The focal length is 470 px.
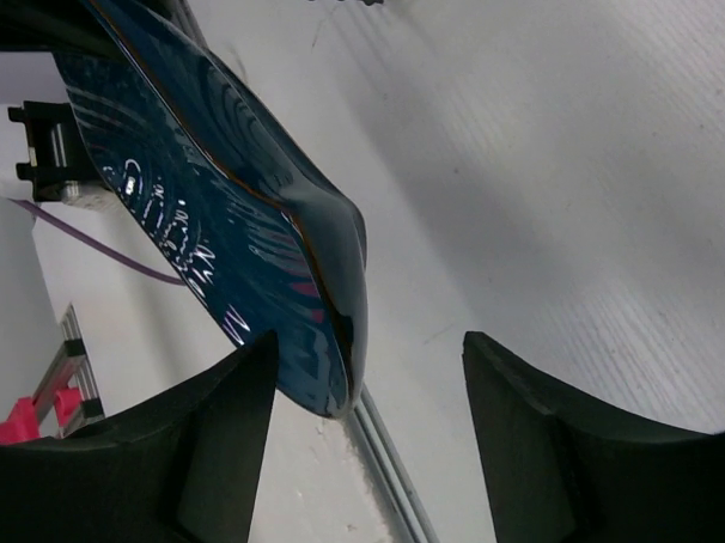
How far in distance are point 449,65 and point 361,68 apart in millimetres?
78

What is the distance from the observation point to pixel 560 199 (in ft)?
0.883

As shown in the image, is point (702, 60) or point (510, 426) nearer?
point (510, 426)

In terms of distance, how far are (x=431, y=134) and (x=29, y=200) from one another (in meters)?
0.336

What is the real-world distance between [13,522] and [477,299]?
11.23 inches

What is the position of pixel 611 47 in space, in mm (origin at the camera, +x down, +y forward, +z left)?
(-120, 245, -134)

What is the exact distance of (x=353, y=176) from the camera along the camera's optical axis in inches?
14.69

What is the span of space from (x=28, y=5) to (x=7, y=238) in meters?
1.352

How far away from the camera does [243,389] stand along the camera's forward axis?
110 mm

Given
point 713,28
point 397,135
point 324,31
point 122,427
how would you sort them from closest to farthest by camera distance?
point 122,427 < point 713,28 < point 397,135 < point 324,31

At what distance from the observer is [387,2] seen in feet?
1.113

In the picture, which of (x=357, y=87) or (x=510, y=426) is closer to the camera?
(x=510, y=426)

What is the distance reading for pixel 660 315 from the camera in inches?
9.43

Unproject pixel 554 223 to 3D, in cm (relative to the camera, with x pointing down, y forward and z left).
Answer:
(-2.9, 27.3, -11.3)

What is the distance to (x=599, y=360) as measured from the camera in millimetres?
261

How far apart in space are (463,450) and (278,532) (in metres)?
0.248

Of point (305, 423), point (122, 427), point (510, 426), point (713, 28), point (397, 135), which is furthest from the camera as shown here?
point (305, 423)

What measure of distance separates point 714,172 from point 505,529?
0.209m

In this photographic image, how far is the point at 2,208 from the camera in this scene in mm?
1229

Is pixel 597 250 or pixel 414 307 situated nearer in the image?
pixel 597 250

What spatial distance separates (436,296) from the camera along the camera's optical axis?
33.0cm

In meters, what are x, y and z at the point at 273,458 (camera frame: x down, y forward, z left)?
(0.183, 0.461, 0.087)

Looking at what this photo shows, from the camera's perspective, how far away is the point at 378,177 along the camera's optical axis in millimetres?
357
